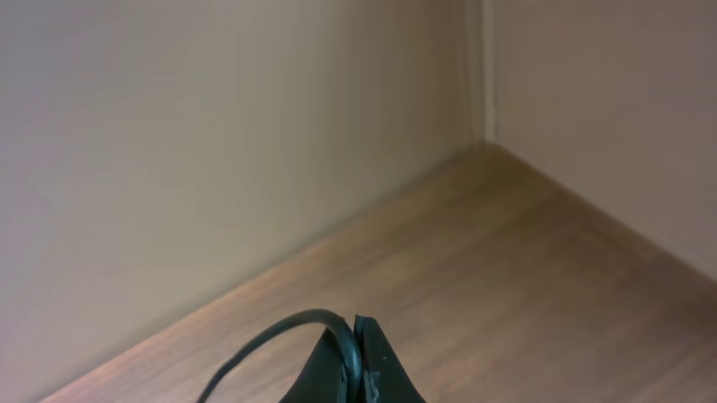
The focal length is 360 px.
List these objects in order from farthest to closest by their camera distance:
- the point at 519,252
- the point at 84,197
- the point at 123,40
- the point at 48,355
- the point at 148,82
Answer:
1. the point at 48,355
2. the point at 519,252
3. the point at 84,197
4. the point at 148,82
5. the point at 123,40

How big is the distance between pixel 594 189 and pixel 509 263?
0.673 ft

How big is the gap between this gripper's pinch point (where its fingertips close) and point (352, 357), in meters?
0.022

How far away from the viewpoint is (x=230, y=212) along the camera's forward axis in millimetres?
662

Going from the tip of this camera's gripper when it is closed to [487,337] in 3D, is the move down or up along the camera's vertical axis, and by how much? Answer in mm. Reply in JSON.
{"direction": "down", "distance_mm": 170}

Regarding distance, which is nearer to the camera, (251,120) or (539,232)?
(251,120)

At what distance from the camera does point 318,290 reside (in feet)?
2.241

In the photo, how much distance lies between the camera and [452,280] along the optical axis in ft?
2.034

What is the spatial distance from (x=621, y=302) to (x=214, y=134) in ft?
2.153

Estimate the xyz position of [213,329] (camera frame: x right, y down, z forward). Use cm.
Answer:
(-27.1, 24.7, 69.2)

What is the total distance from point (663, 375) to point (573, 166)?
1.130ft

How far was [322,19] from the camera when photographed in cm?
54.3

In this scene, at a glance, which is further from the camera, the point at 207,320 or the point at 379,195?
the point at 379,195

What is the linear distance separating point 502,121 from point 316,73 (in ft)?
1.362

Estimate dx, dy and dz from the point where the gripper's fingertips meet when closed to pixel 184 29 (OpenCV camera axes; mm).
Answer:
(-222, -258, 375)

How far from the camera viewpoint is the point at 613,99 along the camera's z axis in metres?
0.525

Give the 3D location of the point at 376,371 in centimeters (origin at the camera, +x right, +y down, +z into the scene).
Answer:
(0.4, 3.0, 6.4)

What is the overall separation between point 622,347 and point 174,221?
0.701 meters

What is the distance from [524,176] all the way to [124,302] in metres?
0.808

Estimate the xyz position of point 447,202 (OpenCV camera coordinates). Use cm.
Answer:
(18.9, 0.3, 74.0)

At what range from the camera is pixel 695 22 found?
402mm

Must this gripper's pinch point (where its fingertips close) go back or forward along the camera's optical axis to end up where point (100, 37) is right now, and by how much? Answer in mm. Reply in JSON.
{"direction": "forward", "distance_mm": 341}

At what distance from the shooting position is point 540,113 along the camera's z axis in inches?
25.98

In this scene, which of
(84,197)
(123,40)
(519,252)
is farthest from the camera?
(519,252)

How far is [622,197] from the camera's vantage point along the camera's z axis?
59.0 cm

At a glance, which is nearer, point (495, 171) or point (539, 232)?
point (539, 232)

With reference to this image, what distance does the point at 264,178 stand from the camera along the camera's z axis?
65.6cm
